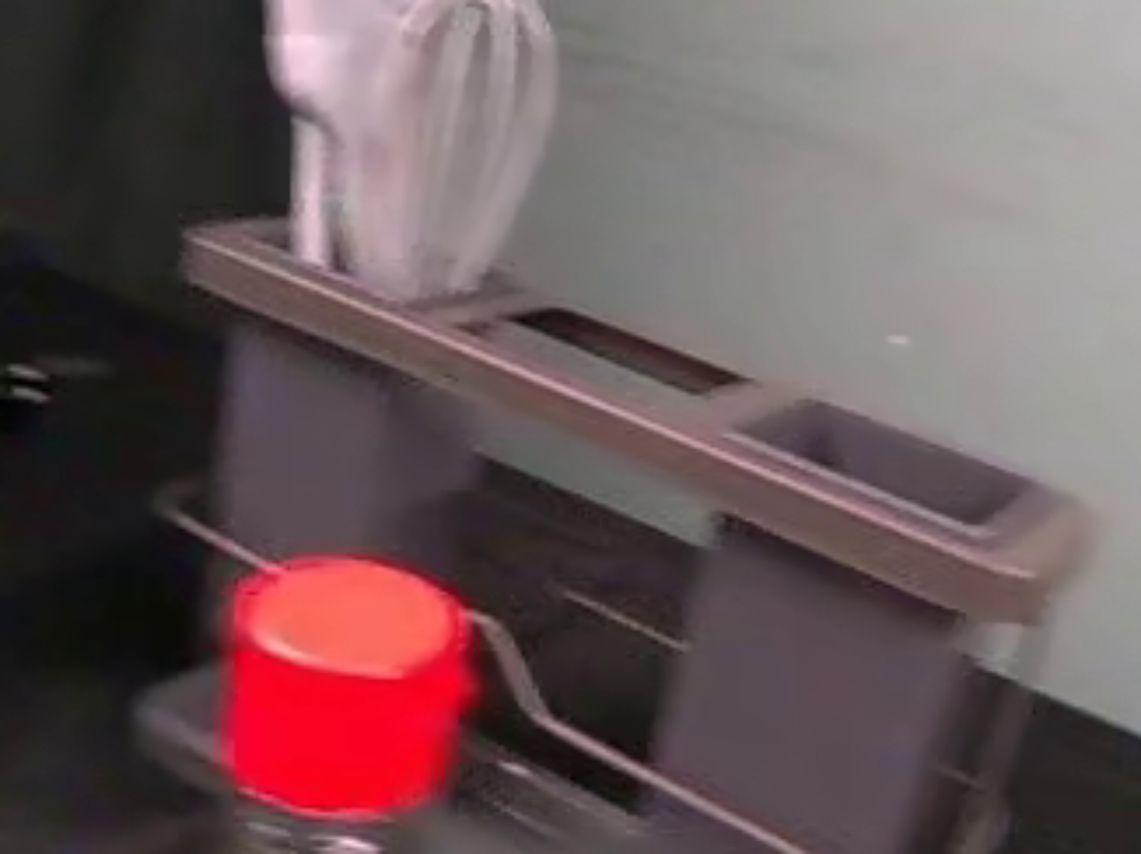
the cap at (351,652) width across ... 3 centimetres.
